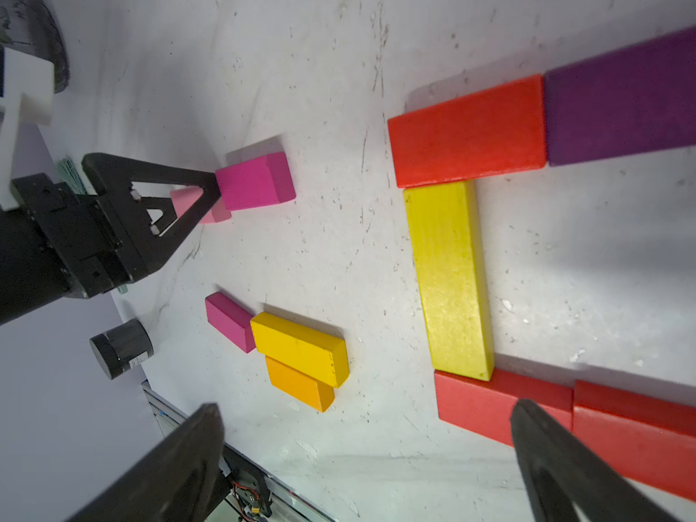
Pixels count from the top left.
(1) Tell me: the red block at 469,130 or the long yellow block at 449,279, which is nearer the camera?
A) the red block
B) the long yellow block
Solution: A) the red block
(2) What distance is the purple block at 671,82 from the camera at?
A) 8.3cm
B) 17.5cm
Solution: A) 8.3cm
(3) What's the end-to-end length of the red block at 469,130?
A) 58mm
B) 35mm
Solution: A) 58mm
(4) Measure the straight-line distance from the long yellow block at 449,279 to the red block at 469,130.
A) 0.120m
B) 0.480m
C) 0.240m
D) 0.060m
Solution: D) 0.060m
